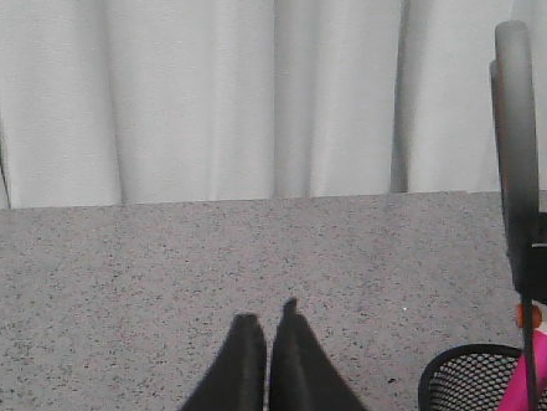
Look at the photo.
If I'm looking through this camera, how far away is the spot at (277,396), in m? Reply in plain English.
Looking through the camera, the spot at (277,396) is about 0.095 m away.
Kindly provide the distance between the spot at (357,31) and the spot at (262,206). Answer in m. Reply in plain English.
The segment joining the spot at (357,31) and the spot at (262,206) has a length of 0.199 m.
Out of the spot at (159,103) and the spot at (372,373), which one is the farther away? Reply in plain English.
Between the spot at (372,373) and the spot at (159,103), the one that lies farther from the camera is the spot at (159,103).
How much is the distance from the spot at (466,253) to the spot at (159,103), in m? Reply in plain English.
The vector from the spot at (466,253) to the spot at (159,103) has a length of 0.330 m.
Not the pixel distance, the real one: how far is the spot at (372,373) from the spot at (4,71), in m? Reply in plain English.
The direct distance between the spot at (372,373) and the spot at (4,71) works out to 0.391 m.
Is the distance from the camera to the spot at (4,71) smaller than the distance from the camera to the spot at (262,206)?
yes
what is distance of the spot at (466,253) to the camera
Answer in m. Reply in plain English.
Measured from the camera, the spot at (466,253) is 0.582 m away.
